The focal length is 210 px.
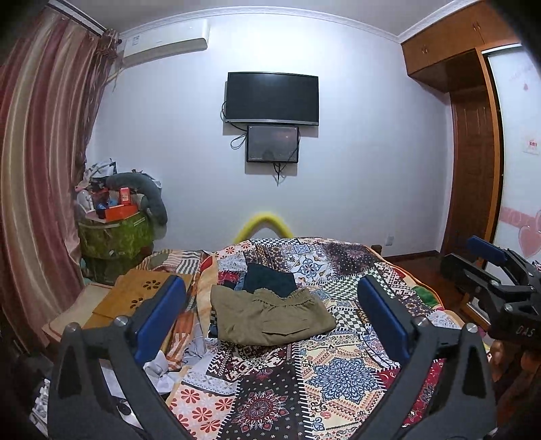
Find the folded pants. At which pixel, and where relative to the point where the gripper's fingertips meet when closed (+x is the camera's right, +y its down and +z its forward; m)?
[270,318], offset (-0.002, 0.231, 0.372)

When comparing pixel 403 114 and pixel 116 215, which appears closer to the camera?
pixel 116 215

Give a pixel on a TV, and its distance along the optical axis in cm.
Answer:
(272, 98), 140.9 cm

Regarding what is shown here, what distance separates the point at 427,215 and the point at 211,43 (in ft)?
9.246

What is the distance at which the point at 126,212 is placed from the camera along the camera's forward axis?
123.7 centimetres

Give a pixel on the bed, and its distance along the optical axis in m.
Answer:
[344,376], 0.283 m

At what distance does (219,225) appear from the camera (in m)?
1.705

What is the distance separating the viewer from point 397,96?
4.973 feet

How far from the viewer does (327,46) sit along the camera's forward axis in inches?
53.38

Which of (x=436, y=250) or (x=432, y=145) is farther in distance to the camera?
(x=436, y=250)

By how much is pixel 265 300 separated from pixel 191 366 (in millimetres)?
283

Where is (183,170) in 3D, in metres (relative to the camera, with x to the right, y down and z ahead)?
(-0.726, -0.390, 1.565)

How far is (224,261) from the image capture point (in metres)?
0.876

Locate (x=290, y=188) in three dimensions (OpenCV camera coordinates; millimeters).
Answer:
(158, -244, 1676)

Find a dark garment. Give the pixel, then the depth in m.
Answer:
(268, 279), 0.702 m

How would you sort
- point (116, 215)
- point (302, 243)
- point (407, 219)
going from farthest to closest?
point (407, 219) → point (116, 215) → point (302, 243)

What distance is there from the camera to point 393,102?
5.016 ft

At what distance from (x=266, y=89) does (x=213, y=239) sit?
1.313m

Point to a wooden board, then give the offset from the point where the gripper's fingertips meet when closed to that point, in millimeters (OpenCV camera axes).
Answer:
(135, 296), offset (-525, 268, 499)

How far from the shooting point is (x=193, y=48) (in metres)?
1.265

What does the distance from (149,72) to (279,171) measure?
5.088 ft

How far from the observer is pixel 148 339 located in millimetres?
67
